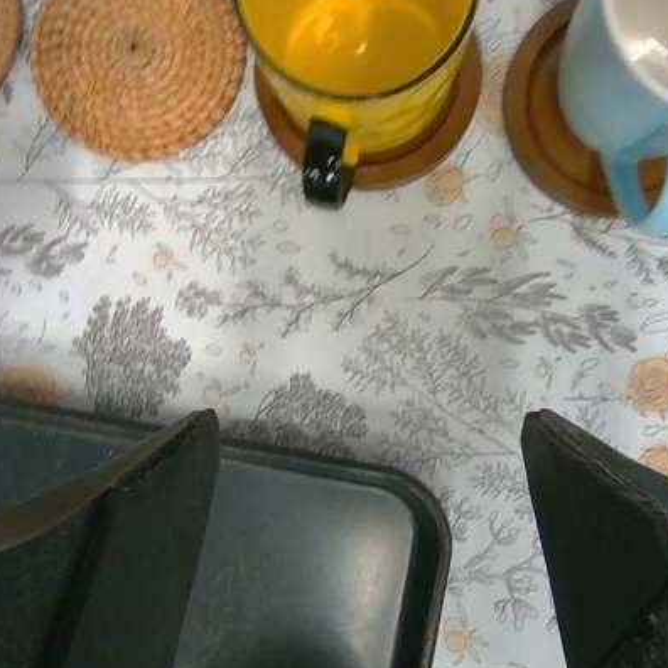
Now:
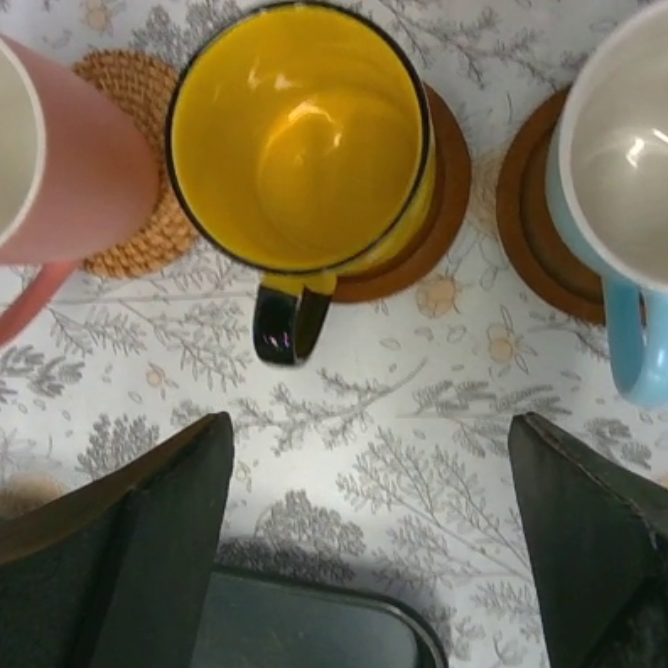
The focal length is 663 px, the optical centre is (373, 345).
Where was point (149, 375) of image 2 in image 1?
[156, 256]
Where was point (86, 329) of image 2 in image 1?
[93, 209]
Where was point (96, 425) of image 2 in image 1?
[96, 307]
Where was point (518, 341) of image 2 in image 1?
[519, 230]
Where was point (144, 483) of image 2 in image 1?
on the gripper
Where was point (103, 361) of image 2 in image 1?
[108, 242]
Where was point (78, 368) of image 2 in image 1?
[81, 248]
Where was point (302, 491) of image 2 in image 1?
[307, 374]
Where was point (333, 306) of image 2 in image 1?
[346, 192]
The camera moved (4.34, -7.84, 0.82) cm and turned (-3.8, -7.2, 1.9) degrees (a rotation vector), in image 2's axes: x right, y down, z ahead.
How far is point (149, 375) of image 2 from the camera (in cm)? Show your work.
Match in image 1: (156, 256)
Lens distortion: small
Without the rotation = (156, 256) rotated by (3.8, 7.2, -1.9) degrees = (240, 220)
Parallax in y = 220 - 375 = -155 px
Pixels from centre = 220 - 345 = -125 px
Depth = (focal length * move down - pixels from centre * move ahead) / parallax = (663 * (-7.84) - (-125) * 0.82) / (-155) = (-5197.92 - (-102.5)) / (-155) = -5095.42 / (-155) = 32.9 cm
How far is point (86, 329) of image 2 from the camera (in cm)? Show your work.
Match in image 1: (93, 209)
Lens distortion: small
Without the rotation = (93, 209) rotated by (3.8, 7.2, -1.9) degrees = (178, 177)
Parallax in y = 177 - 329 = -152 px
Pixels from centre = 177 - 345 = -168 px
Depth = (focal length * move down - pixels from centre * move ahead) / parallax = (663 * (-7.84) - (-168) * 0.82) / (-152) = (-5197.92 - (-137.76)) / (-152) = -5060.16 / (-152) = 33.3 cm
